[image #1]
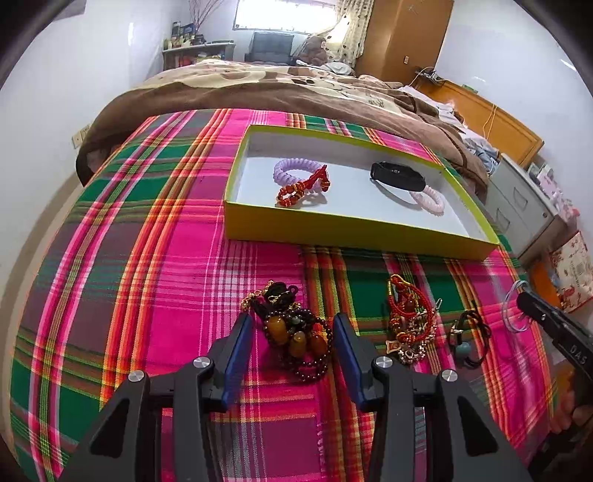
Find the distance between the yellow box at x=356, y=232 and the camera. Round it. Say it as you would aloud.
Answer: sixteen centimetres
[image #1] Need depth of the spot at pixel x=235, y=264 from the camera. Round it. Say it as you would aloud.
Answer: fifteen centimetres
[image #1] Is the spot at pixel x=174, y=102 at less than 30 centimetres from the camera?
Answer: nope
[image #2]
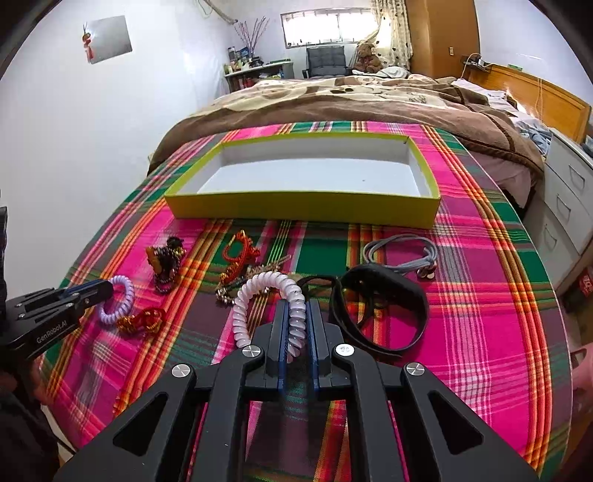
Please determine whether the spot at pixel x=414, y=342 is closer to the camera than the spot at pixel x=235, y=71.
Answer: yep
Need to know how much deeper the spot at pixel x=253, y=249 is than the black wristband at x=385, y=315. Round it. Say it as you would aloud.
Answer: four centimetres
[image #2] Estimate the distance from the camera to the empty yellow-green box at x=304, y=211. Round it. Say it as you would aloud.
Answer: twenty centimetres
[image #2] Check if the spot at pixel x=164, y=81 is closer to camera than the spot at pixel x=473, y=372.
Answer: nope
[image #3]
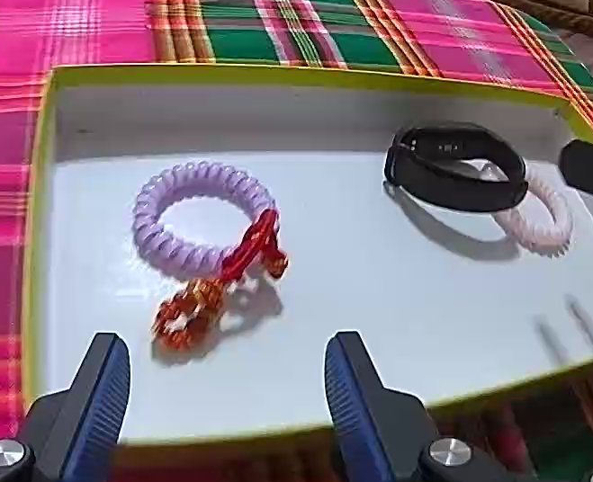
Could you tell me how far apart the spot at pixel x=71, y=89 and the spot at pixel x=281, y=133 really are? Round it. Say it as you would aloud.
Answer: ten centimetres
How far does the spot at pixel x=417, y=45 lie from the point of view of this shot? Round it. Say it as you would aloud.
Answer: thirty-four centimetres
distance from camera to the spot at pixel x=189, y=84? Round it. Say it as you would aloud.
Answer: twenty-two centimetres
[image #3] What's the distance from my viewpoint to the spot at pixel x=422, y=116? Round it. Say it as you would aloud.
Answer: twenty-seven centimetres
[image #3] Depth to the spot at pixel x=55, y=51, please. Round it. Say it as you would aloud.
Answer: twenty-six centimetres
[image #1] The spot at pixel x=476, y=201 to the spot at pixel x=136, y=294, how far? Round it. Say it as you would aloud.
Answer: forty-eight centimetres
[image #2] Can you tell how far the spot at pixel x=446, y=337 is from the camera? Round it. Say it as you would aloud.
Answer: eleven centimetres
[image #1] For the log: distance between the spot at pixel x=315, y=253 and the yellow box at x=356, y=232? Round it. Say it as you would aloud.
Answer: three centimetres
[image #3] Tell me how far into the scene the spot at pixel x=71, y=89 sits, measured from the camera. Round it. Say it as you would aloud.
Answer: twenty-one centimetres
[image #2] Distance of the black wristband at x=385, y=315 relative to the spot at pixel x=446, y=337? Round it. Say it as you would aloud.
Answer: five centimetres
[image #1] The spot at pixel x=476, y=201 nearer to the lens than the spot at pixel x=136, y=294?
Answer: nope
